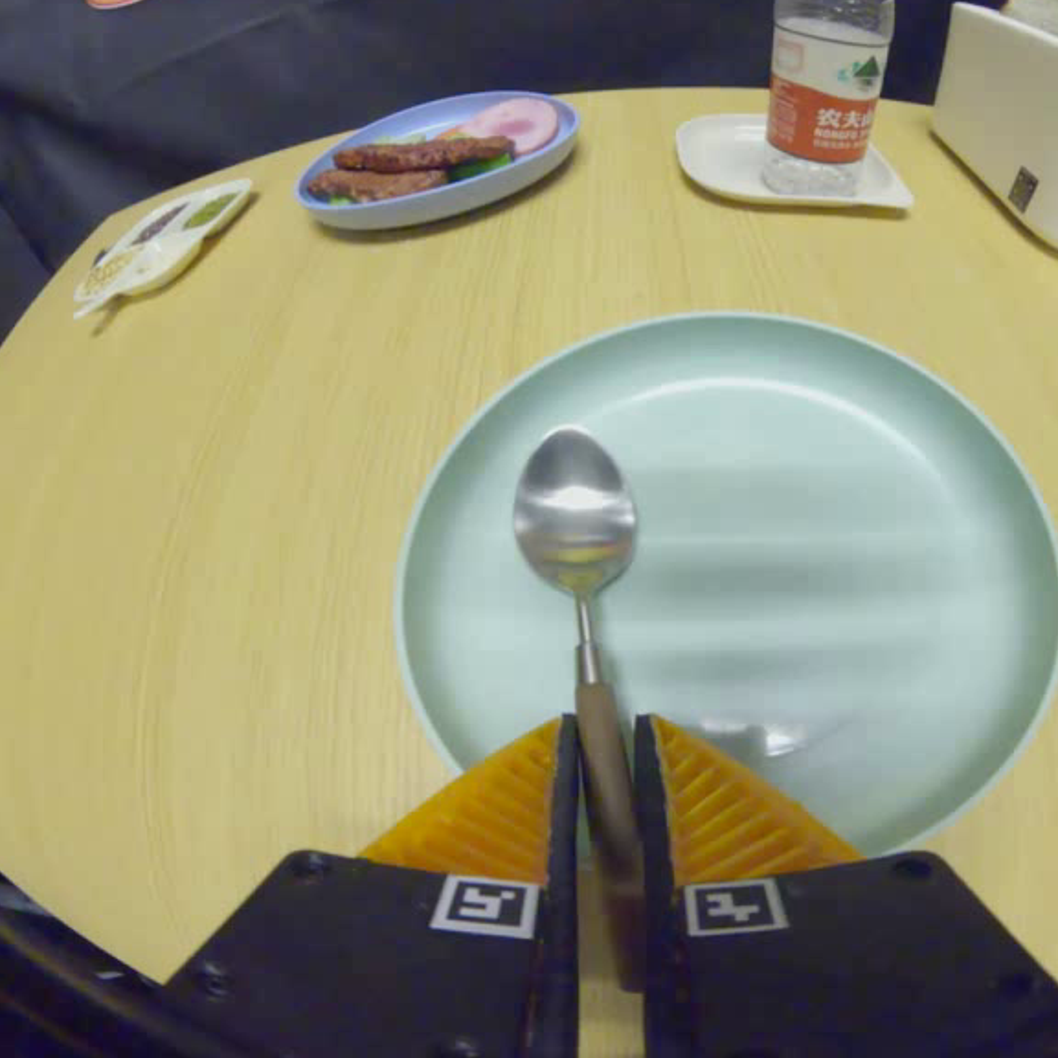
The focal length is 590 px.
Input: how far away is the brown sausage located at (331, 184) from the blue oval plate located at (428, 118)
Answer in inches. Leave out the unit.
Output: 5
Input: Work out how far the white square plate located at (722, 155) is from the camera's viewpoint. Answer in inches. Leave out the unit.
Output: 14
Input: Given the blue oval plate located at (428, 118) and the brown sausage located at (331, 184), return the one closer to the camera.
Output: brown sausage
